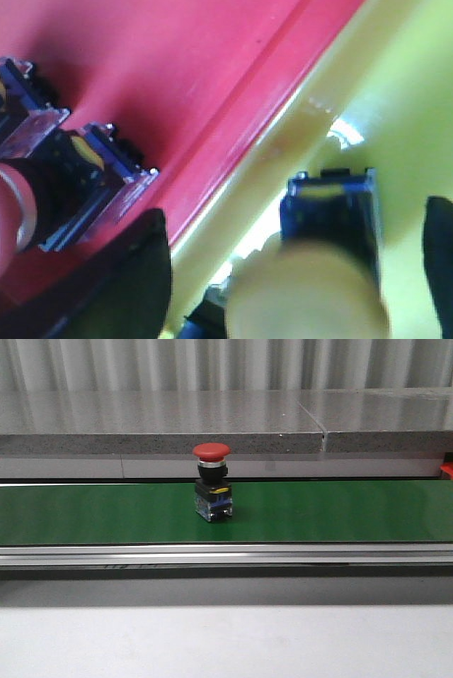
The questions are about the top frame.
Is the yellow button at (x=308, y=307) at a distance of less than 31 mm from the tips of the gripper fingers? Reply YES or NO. YES
